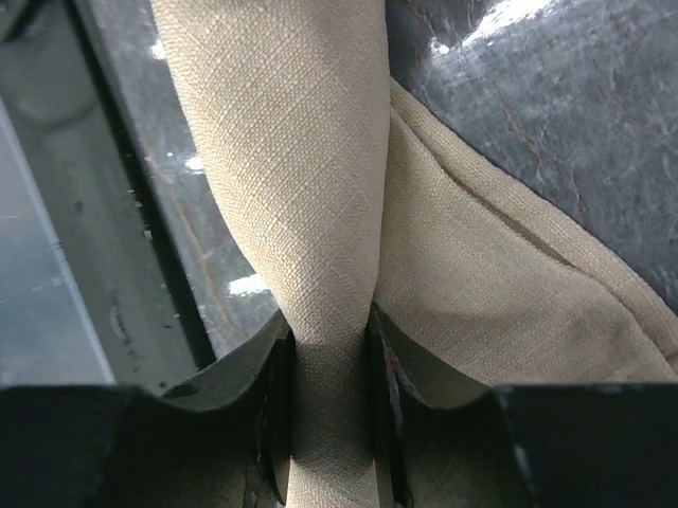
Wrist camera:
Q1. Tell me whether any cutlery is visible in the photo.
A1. No, none is visible.

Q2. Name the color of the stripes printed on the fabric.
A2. The fabric has no printed stripes; it is plain beige with a woven texture.

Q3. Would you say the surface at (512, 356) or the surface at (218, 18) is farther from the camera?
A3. The surface at (512, 356).

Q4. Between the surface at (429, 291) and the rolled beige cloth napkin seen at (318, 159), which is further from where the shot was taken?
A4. The surface at (429, 291).

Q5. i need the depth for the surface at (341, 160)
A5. About 10.4 cm.

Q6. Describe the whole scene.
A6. A black gripper has its two jaws around a bunched section of beige woven cloth, with more of the cloth spread out to the right. Beneath it is a shiny, dark grey marbled surface with brownish veins. A dark, scuffed panel with a black edge runs along the left side.

